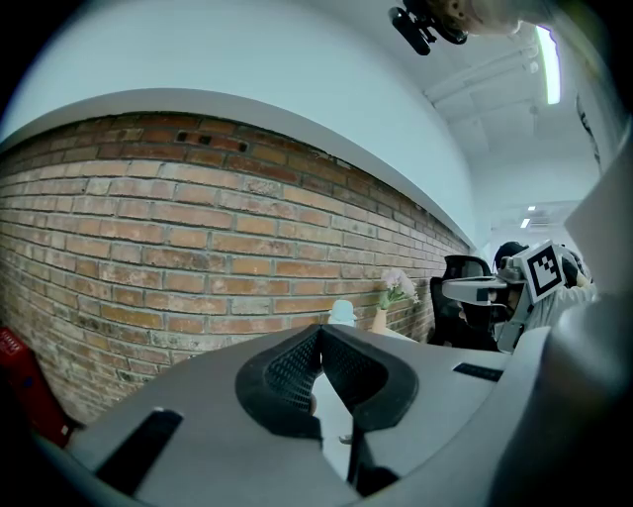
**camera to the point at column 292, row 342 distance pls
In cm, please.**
Estimated at 7cm.

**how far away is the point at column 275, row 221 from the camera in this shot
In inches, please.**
It's roughly 17in from the lens.

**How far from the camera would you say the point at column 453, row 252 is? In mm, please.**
About 1230mm from the camera.

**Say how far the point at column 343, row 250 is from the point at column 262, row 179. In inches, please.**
~14in

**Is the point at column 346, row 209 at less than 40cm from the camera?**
nope

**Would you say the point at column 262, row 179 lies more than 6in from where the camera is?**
yep

